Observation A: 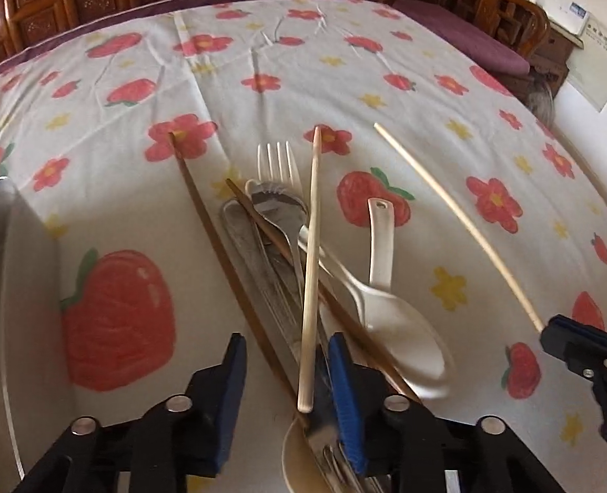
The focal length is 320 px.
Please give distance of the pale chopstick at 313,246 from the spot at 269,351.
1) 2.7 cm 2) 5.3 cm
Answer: 2
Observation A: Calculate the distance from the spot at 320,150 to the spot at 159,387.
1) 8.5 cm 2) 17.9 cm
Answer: 2
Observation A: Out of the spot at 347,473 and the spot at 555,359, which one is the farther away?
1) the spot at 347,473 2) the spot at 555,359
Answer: 2
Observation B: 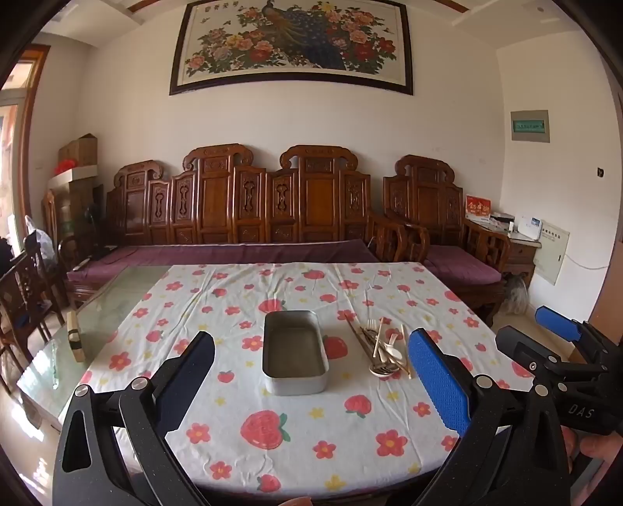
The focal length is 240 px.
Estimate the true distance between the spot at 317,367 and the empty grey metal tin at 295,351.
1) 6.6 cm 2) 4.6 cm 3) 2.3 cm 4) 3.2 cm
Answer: 1
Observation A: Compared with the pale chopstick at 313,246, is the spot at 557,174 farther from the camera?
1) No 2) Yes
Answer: 2
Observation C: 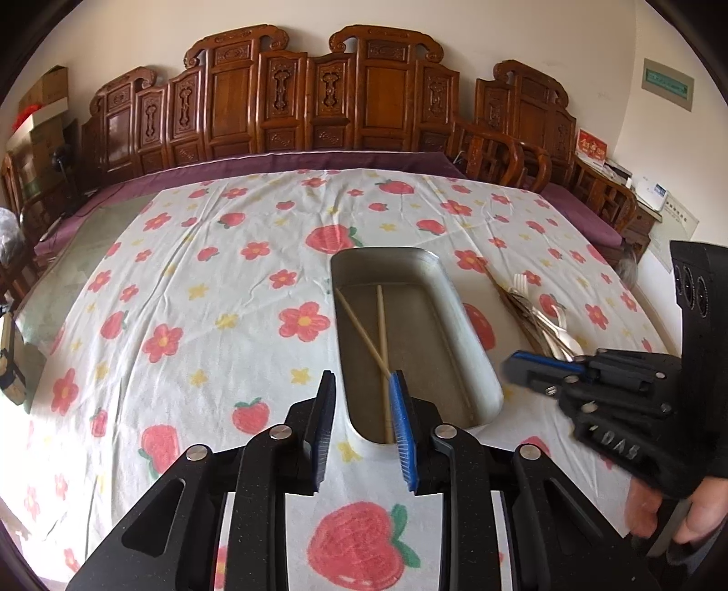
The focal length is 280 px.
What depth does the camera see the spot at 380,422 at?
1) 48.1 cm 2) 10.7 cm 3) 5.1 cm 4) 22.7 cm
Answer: 4
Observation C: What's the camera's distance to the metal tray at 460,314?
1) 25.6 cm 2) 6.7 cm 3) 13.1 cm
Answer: 1
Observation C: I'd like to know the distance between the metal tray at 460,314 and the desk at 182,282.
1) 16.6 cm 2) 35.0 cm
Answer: 2
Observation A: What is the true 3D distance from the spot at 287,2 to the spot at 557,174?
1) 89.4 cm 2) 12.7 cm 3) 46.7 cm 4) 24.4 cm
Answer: 3
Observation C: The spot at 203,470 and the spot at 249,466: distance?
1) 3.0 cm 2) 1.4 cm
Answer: 2
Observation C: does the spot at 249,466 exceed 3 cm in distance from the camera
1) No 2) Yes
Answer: 2
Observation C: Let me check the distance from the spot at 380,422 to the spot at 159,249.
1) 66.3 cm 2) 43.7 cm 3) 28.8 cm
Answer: 2
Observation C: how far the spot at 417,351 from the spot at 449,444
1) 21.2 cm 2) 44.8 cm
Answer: 1
